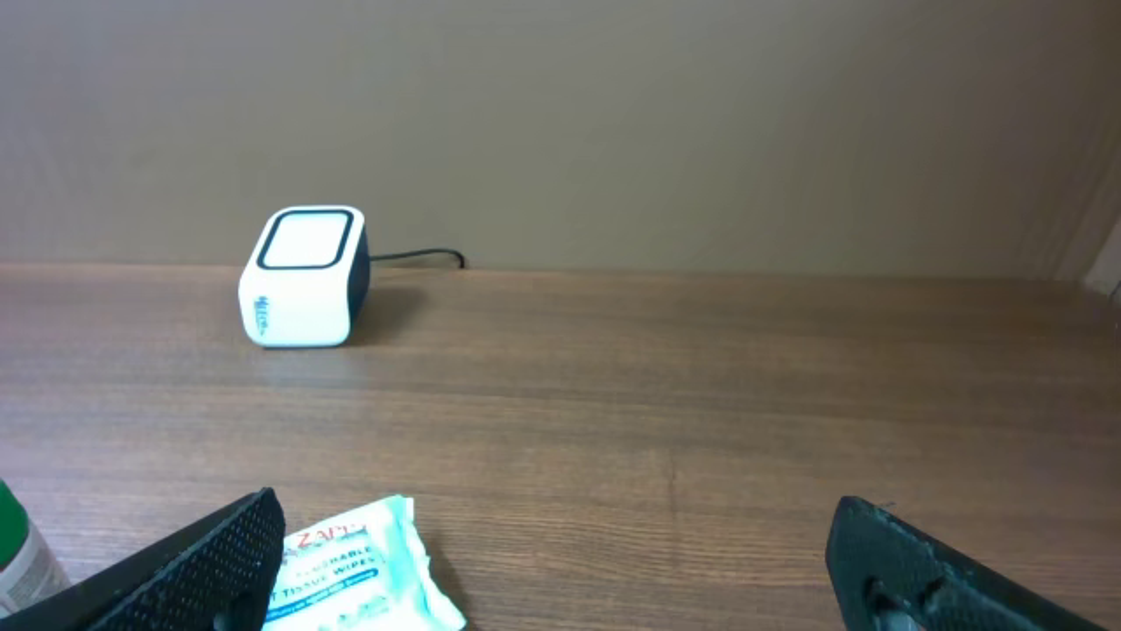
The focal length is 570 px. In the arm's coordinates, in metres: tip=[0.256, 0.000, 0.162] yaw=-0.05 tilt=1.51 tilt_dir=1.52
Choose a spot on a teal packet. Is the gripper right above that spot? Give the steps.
Teal packet: at (356, 586)
Going straight down, the gripper lands: below the picture
Offset right in the picture ≈ -0.086 m
Offset up in the picture ≈ 0.094 m
Picture right, in the arm's axes = (cos(yaw), sin(yaw)) = (cos(-0.05), sin(-0.05)) = (0.999, -0.050)
Picture up, in the arm's axes = (-sin(yaw), cos(yaw)) = (0.050, 0.999)
Move = offset right × picture right + offset up × picture up = -0.086 × (0.999, -0.050) + 0.094 × (0.050, 0.999) = (-0.081, 0.098) m
Target = tip + move = (0.256, 0.000) + (-0.081, 0.098) = (0.175, 0.098) m
Length of the move = √((-0.081)² + 0.098²) = 0.127 m
Lined up (within 0.02 m)? 0.127 ≥ 0.02, so no
